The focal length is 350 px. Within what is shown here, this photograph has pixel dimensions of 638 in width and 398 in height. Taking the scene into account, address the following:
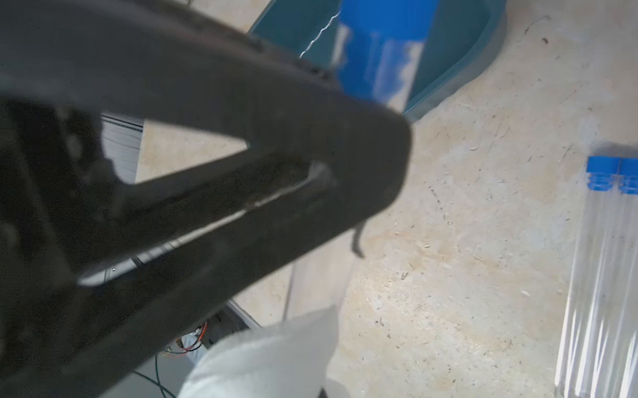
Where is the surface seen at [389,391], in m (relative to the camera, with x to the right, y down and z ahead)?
(0.065, 0.167, 0.335)

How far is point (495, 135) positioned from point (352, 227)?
0.255 m

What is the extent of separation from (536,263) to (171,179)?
0.271 meters

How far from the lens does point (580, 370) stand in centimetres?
24.9

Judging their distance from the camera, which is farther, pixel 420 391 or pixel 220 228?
pixel 420 391

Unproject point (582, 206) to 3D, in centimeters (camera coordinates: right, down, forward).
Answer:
(17.6, 0.5, 24.5)

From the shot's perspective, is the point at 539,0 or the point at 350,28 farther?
the point at 539,0

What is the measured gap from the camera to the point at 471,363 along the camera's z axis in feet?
0.957

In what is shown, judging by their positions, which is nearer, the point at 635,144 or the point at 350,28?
the point at 350,28

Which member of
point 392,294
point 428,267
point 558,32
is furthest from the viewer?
point 392,294

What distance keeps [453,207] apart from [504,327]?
0.302ft

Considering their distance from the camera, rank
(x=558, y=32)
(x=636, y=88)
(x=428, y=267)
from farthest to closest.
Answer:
(x=428, y=267)
(x=558, y=32)
(x=636, y=88)

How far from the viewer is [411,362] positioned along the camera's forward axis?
0.322m

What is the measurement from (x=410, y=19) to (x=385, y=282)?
302 mm

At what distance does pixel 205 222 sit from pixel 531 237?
0.261 metres

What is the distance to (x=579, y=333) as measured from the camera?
0.249 m

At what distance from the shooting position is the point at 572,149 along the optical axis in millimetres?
248

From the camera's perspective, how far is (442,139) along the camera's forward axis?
300 mm

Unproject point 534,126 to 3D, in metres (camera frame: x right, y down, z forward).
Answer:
(0.154, -0.049, 0.261)

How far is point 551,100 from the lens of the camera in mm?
254

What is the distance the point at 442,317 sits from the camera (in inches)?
11.98

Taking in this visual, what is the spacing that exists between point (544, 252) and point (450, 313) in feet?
0.277

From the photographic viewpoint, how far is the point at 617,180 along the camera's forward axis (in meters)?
0.231
